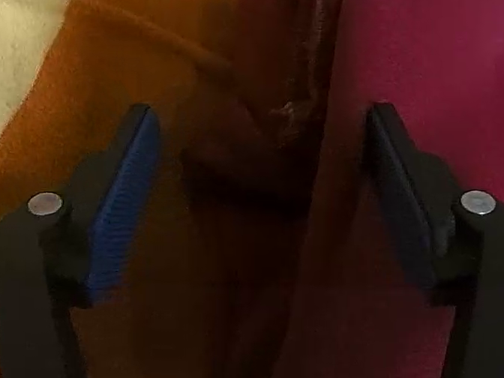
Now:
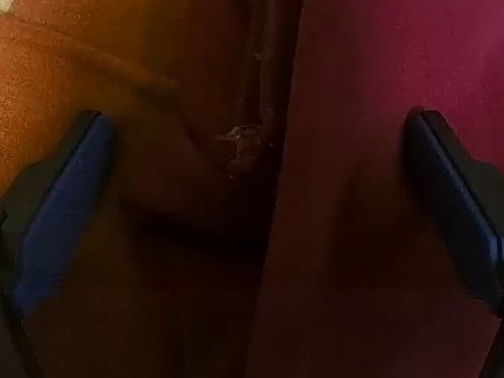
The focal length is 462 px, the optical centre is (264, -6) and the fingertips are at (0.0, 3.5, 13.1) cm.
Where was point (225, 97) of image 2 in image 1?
[275, 77]
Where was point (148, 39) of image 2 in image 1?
[206, 23]
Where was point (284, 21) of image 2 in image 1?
[331, 14]
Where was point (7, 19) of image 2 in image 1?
out of view
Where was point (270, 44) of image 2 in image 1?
[316, 35]
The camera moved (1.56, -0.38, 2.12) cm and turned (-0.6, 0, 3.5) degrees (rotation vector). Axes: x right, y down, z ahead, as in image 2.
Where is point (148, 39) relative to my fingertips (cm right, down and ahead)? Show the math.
Match in image 1: (206, 23)
Lens distortion: small
With the camera's turn undone = (206, 23) rotated by (0.6, 0, -3.5) degrees = (208, 22)
Parallax in x = 208 - 148 = 60 px
Pixels from centre = 208 - 264 = -56 px
Depth = (focal length · move right - pixels from centre · move ahead) / parallax = (462 · 1.56 - (-56) · 2.12) / 60 = (720.72 - (-118.72)) / 60 = 839.44 / 60 = 14.0 cm
Right of the camera = (x - centre x) · depth / focal length = (148 - 264) · 14.0 / 462 = -3.5 cm
Down from the camera = (y - centre y) · depth / focal length = (39 - (-6)) · 14.0 / 462 = 1.4 cm
From the fingertips = (right, down, depth) - fingertips = (-3.5, 1.4, 14.0) - (0.0, 3.5, 13.1) = (-3.5, -2.1, 0.9) cm
Would the fingertips close on that exact spot? no
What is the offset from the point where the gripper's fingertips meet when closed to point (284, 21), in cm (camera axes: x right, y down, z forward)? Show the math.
Match in image 1: (331, 14)
Lens distortion: small
With the camera's turn undone = (331, 14) rotated by (0.6, 0, -3.5) degrees = (332, 5)
Parallax in x = 332 - 284 = 48 px
Pixels from centre = 332 - 264 = 68 px
Depth = (focal length · move right - pixels from centre · move ahead) / parallax = (462 · 1.56 - 68 · 2.12) / 48 = (720.72 - 144.16) / 48 = 576.56 / 48 = 12.0 cm
Right of the camera = (x - centre x) · depth / focal length = (284 - 264) · 12.0 / 462 = 0.5 cm
Down from the camera = (y - centre y) · depth / focal length = (21 - (-6)) · 12.0 / 462 = 0.7 cm
From the fingertips = (right, down, depth) - fingertips = (0.5, 0.7, 12.0) - (0.0, 3.5, 13.1) = (0.5, -2.8, -1.1) cm
Would the fingertips close on that exact spot? no
